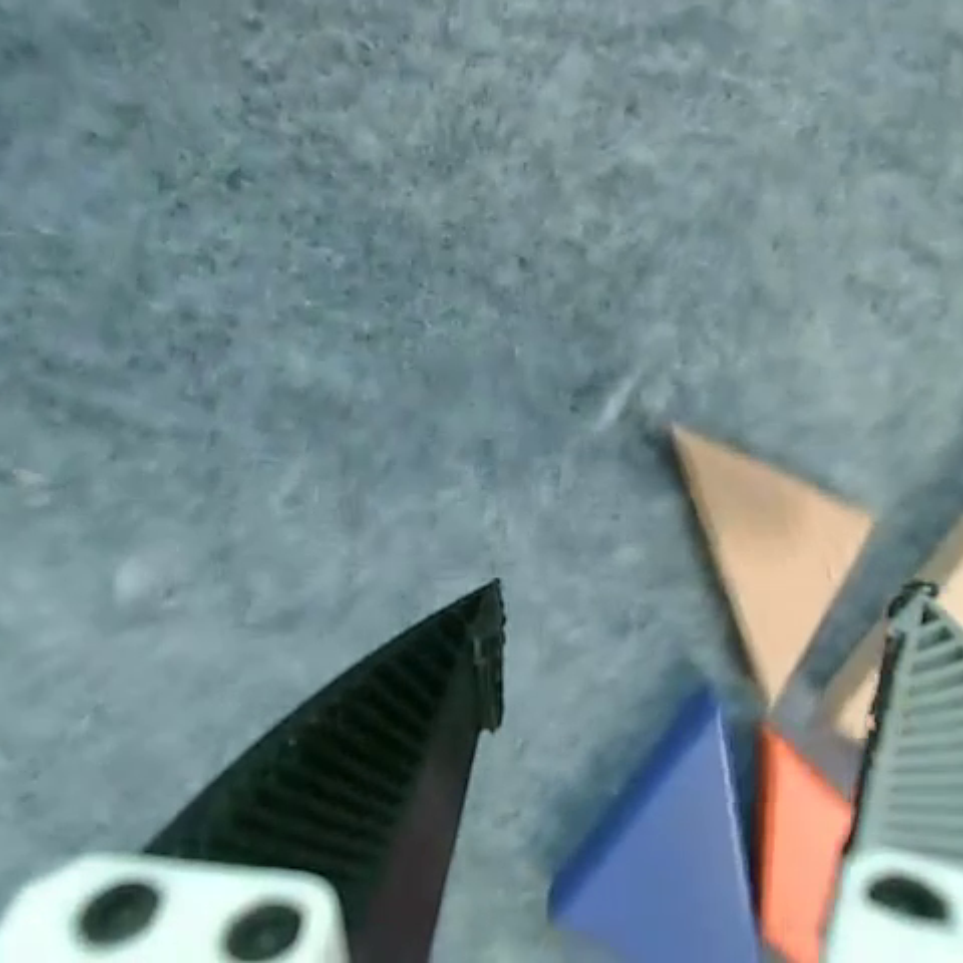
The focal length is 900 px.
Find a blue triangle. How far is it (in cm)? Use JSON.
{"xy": [657, 887], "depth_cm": 15.0}
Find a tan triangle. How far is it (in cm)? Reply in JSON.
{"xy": [785, 542], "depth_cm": 14.1}
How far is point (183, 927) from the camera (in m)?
0.070
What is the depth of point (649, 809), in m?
0.148
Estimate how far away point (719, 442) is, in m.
0.147
